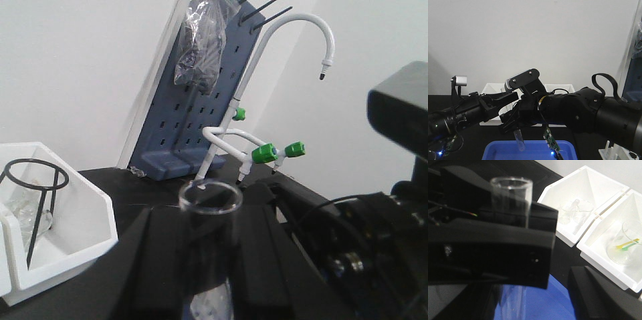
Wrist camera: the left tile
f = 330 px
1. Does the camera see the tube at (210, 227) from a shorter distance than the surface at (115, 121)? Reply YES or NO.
YES
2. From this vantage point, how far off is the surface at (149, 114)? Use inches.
~33.1 inches
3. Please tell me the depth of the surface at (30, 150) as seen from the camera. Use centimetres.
~55.5 centimetres
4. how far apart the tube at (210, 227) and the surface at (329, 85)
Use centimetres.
~131.2 centimetres
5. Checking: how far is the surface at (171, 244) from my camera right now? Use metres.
~0.092 metres
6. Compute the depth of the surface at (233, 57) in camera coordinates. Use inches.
~40.0 inches
